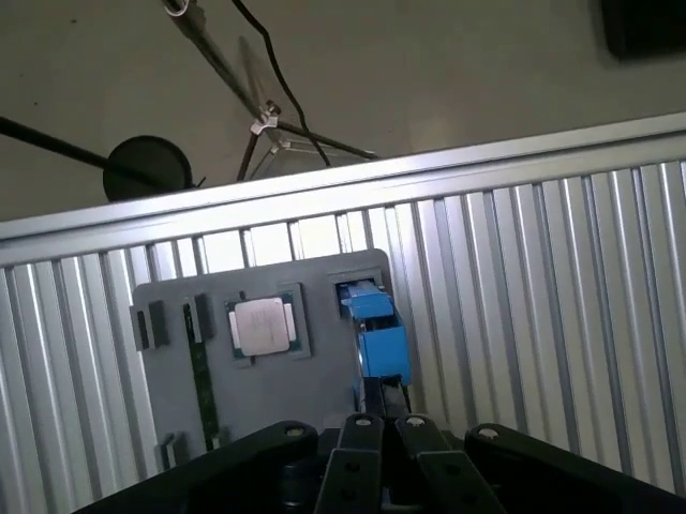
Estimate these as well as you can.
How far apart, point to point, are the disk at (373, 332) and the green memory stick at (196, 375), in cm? Approximately 18.6 cm.
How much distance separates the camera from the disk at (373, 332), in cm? Roughly 18.9 cm.
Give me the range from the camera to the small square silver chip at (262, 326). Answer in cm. Maybe 32.4 cm.
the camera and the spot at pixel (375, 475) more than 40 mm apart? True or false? True
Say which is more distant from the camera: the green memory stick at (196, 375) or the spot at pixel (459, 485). Farther: the green memory stick at (196, 375)
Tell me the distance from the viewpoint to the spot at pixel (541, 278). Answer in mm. I'd say 342 mm.
